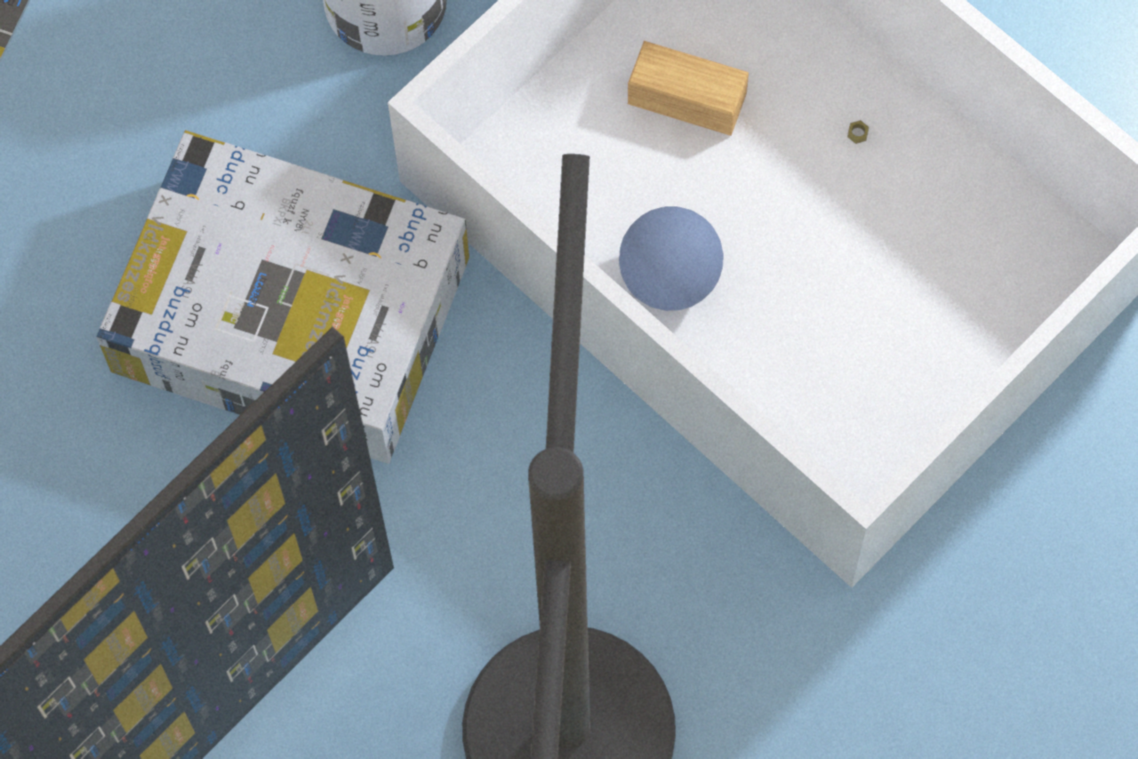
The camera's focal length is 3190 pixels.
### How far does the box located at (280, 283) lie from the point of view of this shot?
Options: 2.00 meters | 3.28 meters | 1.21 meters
2.00 meters

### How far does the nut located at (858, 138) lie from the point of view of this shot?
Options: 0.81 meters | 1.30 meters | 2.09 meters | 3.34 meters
2.09 meters

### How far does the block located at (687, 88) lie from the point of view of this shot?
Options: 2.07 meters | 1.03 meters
2.07 meters

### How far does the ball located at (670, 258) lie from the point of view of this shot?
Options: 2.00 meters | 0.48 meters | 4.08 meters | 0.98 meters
2.00 meters

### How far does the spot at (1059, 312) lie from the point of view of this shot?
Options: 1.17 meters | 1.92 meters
1.92 meters

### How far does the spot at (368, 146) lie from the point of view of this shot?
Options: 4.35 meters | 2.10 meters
2.10 meters

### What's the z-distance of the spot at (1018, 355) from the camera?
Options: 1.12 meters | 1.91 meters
1.91 meters

